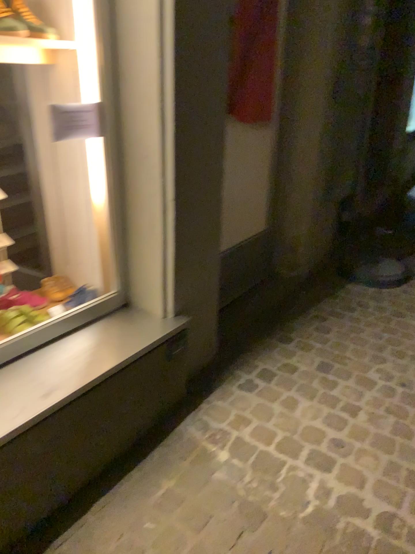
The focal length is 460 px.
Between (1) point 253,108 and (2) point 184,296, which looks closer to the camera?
(1) point 253,108

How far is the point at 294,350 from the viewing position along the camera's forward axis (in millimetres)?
2348

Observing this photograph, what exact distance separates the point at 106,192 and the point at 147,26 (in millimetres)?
620

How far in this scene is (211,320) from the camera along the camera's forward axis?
2.14m

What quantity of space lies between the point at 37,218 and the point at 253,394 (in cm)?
126

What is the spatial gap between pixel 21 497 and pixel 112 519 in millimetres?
300

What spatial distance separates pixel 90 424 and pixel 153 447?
1.05ft

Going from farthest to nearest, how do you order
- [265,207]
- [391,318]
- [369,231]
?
[369,231] > [265,207] > [391,318]

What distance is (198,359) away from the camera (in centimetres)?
215

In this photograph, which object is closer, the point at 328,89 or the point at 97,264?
the point at 97,264

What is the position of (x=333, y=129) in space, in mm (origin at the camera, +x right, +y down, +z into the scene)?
(776, -867, 2807)

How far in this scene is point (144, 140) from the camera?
5.27 ft

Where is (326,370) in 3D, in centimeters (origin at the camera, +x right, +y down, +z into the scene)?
(57, 47, 219)

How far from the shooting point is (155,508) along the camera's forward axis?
1513 mm

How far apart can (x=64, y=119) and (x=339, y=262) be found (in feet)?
7.47

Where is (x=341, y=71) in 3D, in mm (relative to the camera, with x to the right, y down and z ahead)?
(799, -1180, 2703)

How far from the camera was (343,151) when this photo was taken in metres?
2.88

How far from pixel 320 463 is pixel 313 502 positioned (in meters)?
0.18

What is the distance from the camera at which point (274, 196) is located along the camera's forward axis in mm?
3037

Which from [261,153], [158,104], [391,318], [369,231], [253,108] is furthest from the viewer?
[369,231]

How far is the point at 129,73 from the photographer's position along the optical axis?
158 centimetres

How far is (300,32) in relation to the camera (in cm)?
263

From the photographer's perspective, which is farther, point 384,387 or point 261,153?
point 261,153
